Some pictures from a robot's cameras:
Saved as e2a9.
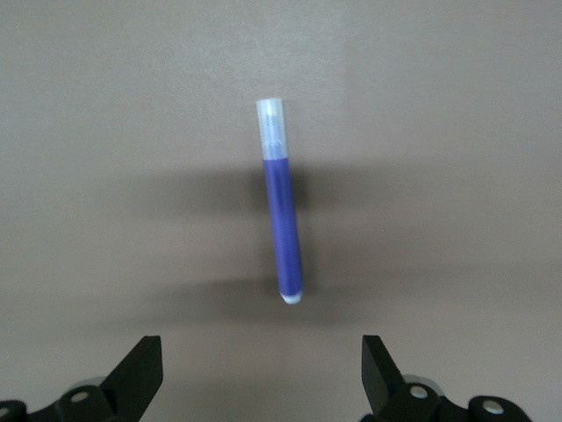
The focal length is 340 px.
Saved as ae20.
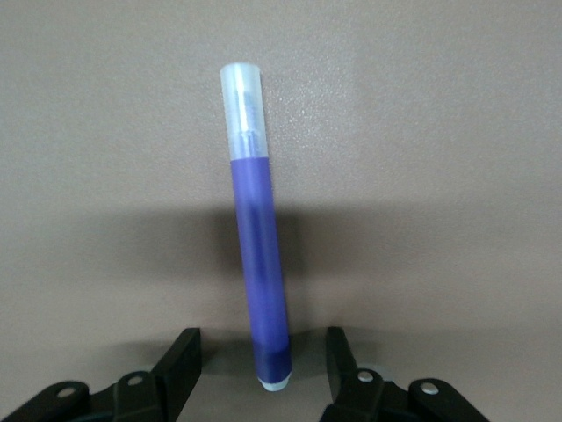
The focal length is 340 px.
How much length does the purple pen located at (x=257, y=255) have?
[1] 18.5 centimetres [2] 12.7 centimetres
[2] 12.7 centimetres
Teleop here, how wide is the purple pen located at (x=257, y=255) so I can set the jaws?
1.4 centimetres
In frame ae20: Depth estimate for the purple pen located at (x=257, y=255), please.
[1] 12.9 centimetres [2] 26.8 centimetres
[1] 12.9 centimetres
